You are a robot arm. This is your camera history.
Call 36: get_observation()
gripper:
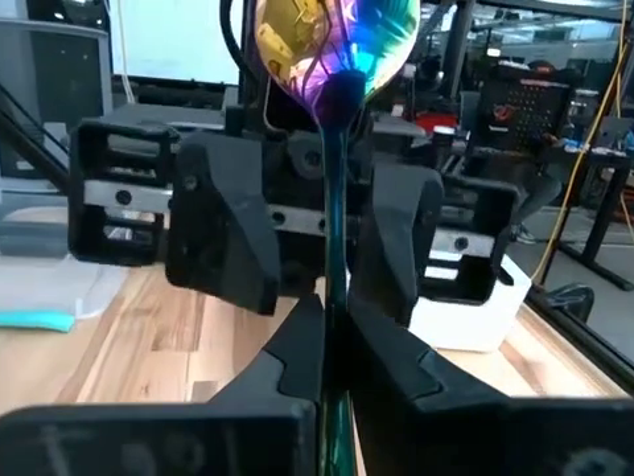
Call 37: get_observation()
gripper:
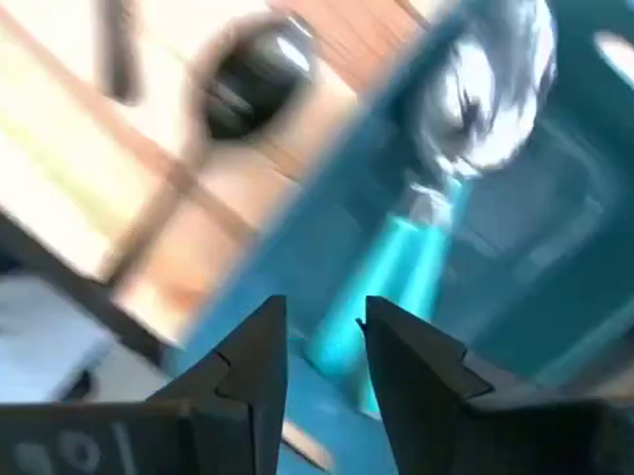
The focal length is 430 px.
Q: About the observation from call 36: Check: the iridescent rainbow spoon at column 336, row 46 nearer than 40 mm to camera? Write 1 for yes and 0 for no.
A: 0
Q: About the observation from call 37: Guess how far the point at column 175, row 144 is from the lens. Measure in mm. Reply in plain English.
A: Its depth is about 223 mm.
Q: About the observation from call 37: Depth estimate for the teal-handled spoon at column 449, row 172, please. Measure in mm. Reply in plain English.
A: 190 mm from the camera.
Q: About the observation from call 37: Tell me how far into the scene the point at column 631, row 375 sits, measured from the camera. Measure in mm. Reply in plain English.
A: I'd estimate 210 mm.
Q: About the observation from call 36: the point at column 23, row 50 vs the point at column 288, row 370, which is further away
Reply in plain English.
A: The more distant is the point at column 23, row 50.
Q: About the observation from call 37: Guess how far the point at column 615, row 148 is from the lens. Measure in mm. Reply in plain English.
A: 206 mm or so.
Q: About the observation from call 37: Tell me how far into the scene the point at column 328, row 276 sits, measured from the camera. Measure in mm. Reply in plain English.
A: The camera is 237 mm from the point at column 328, row 276.
